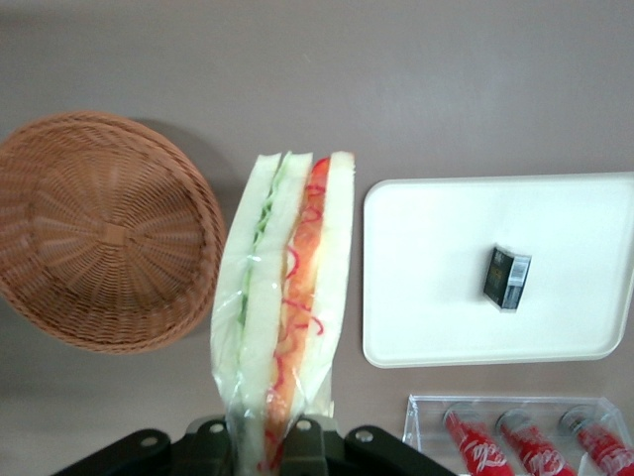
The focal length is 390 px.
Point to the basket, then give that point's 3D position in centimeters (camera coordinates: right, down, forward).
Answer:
(104, 231), at (-27.3, -1.5, 48.5)

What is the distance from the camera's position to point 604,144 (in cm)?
48.5

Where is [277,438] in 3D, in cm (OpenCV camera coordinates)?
(-1.3, 6.0, 11.8)

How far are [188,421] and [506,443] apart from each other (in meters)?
0.48

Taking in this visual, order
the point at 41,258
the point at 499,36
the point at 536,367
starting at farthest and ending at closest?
the point at 536,367, the point at 41,258, the point at 499,36

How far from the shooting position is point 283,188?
17.3 centimetres

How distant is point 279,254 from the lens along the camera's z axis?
15.0 cm

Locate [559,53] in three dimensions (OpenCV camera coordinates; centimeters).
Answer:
(28.6, -22.7, 45.7)

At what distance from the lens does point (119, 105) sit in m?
0.46

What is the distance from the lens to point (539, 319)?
21.51 inches

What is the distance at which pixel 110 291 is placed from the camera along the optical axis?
508mm

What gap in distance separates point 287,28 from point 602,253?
50.5cm

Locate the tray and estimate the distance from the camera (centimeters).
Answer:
(436, 269), 52.2 centimeters

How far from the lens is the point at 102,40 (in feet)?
1.45

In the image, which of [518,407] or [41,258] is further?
[518,407]

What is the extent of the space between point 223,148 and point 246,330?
38.3cm

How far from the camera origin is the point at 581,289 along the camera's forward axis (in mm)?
535

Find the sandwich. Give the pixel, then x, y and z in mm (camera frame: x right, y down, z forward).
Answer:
(282, 328), at (-13, 30, 134)

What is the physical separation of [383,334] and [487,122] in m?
0.31
